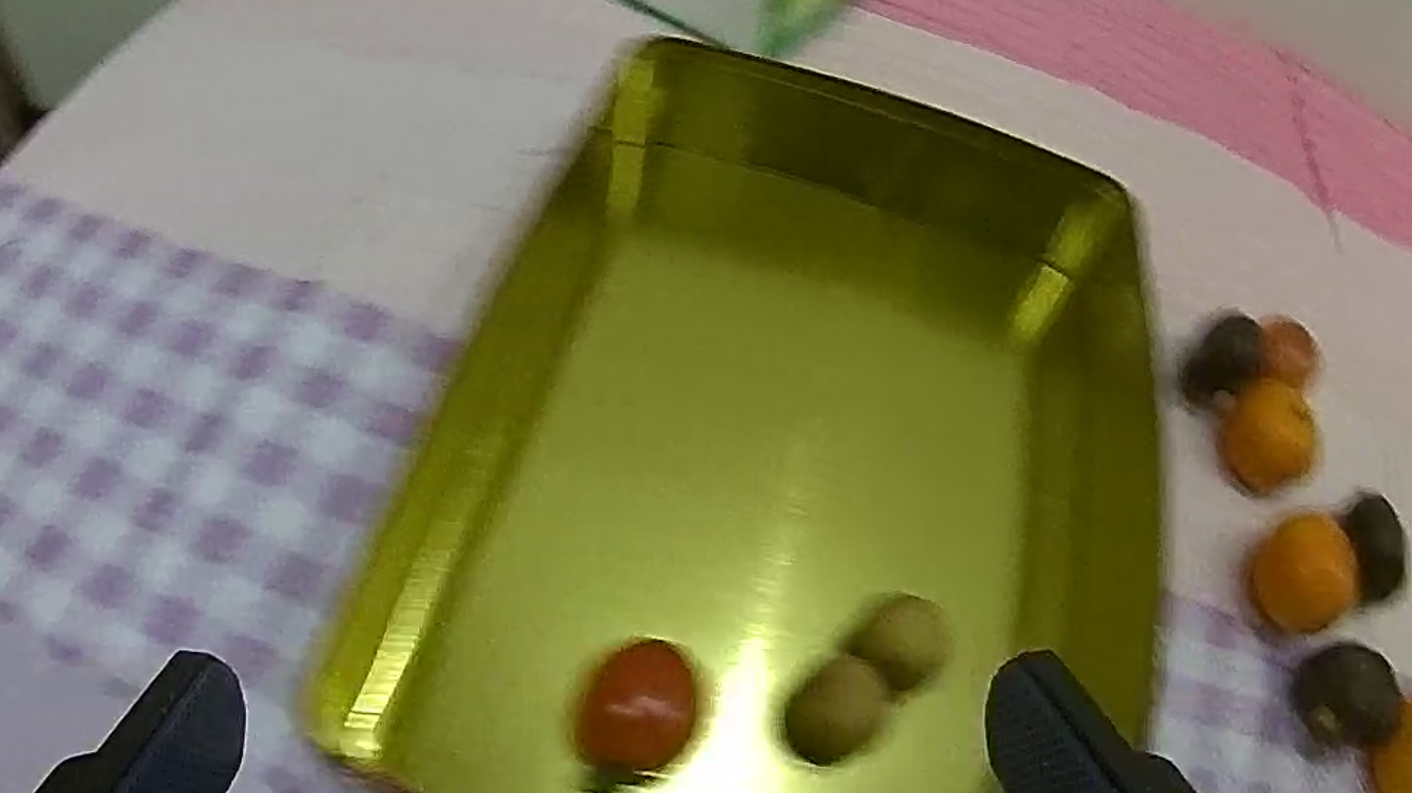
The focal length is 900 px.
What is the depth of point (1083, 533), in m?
0.238
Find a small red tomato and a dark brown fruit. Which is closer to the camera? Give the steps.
Small red tomato: pixel (633, 722), depth ≈ 18.4 cm
Dark brown fruit: pixel (1369, 525), depth ≈ 21.8 cm
Comparison: 18.4 < 21.8
Closer to the camera: small red tomato
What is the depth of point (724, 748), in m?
0.206
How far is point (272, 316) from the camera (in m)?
0.265
